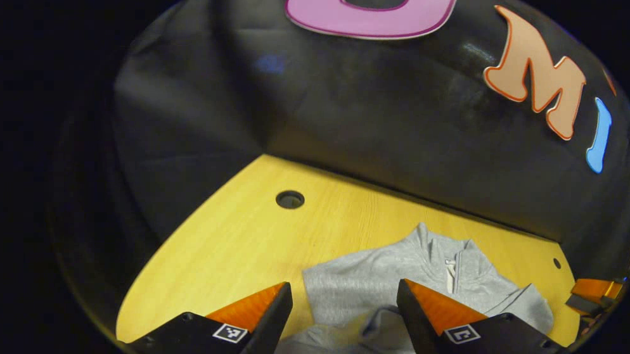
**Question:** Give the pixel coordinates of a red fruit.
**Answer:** I'd need a view that shows the red fruit, and this one doesn't.

